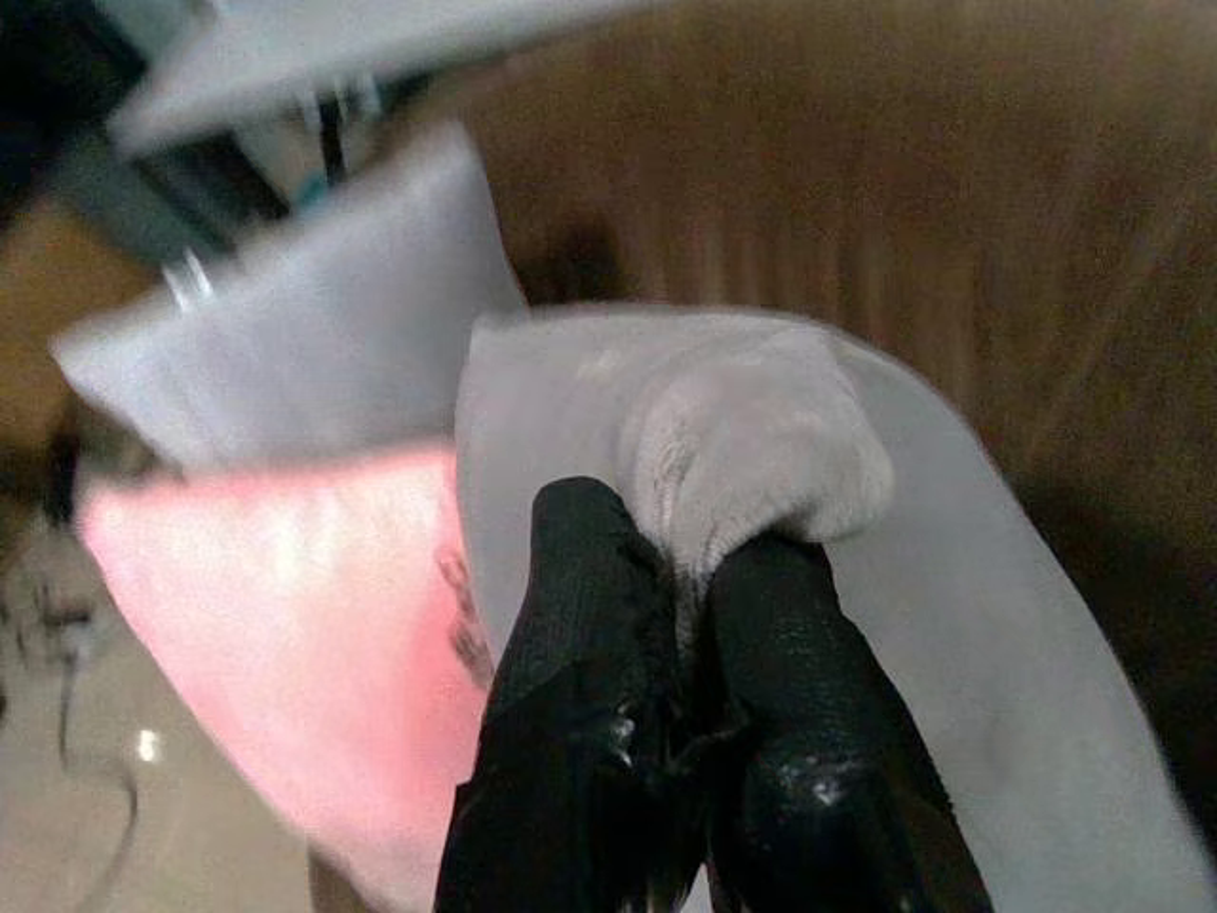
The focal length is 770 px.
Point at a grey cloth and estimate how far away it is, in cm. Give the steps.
Location: (328, 343)
Edge pixels: (148, 442), (501, 248)
Span in pixels = √((501 − 148)² + (442 − 248)²) = 403 px
True span ≈ 23.6 cm
Depth = focal length × true span / span in pixels = 770 × 23.6 / 403 = 45.1 cm
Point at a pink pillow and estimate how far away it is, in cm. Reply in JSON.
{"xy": [297, 600], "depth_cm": 35.2}
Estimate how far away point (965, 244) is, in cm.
38.9
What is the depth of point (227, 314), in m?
0.433
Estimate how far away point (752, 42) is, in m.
0.455
